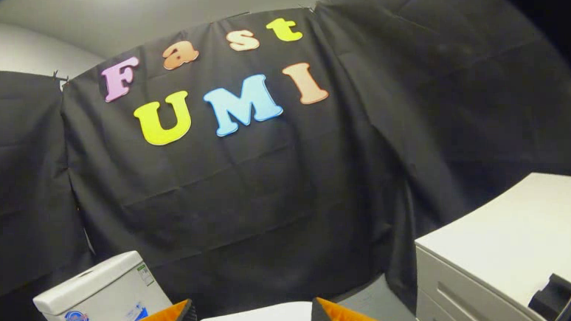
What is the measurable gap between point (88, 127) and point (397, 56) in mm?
1705

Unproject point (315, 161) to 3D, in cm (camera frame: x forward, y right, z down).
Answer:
(118.8, 14.7, 0.1)

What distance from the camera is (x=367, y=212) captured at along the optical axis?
115.7 cm

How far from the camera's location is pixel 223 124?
1.203 meters

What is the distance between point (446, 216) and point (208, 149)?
1.146m

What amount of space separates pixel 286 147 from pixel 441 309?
1.023 metres

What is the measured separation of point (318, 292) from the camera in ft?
3.363

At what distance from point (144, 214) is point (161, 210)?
99 mm

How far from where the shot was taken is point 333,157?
1.202 m

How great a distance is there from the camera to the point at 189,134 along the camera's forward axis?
3.843ft

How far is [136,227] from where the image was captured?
100.2cm

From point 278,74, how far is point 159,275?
1405 mm

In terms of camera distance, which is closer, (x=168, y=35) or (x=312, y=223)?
(x=312, y=223)

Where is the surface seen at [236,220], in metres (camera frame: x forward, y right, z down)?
(1.071, -0.227, 0.315)

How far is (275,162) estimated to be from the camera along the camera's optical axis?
1.165m

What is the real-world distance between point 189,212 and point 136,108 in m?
0.785

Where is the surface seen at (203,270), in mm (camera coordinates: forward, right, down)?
(994, -387, 595)

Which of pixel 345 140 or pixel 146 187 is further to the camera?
pixel 345 140

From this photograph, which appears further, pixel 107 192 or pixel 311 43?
pixel 311 43

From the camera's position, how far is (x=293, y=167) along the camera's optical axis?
117.0 cm

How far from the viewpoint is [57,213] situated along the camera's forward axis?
790 mm
